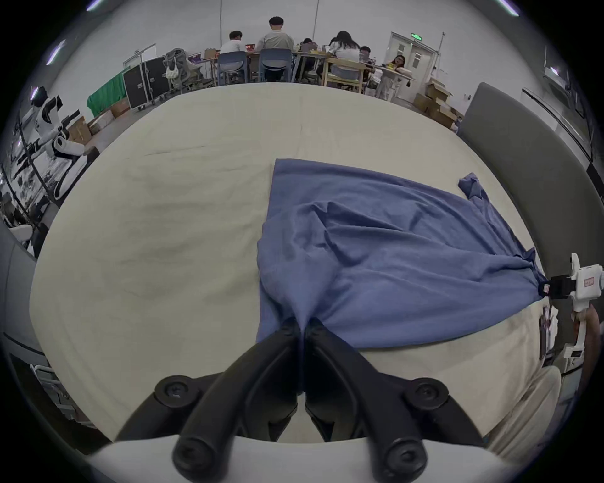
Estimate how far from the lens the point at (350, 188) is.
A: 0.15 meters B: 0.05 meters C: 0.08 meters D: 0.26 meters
D
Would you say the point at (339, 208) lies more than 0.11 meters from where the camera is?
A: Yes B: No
A
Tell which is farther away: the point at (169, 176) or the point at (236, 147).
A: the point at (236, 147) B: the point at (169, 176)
A
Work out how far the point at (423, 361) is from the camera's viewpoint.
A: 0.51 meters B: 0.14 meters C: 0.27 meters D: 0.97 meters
B
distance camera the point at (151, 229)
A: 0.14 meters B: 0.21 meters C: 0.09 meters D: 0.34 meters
B
